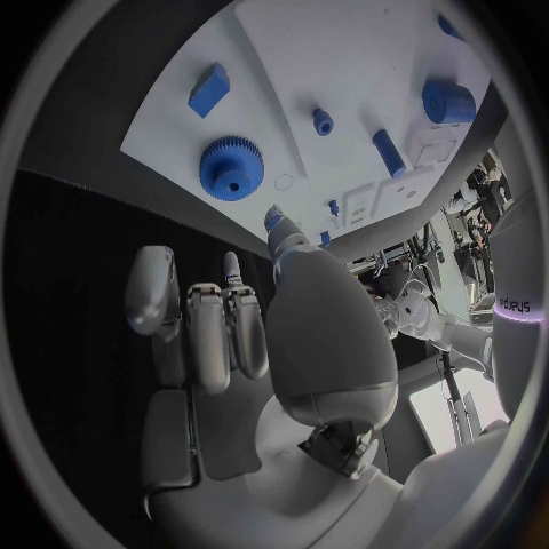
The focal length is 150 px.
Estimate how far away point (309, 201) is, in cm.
20.7
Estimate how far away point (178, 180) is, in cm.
12.2
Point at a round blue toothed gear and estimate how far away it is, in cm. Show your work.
Position in the image: (231, 168)
Edges: (231, 136), (231, 200)
Size in pixels = 200 - 136 = 64 px
Actual size ≈ 4.9 cm
Depth = focal length × actual size / size in pixels = 150 × 4.9 / 64 = 11.5 cm
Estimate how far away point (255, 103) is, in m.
0.083
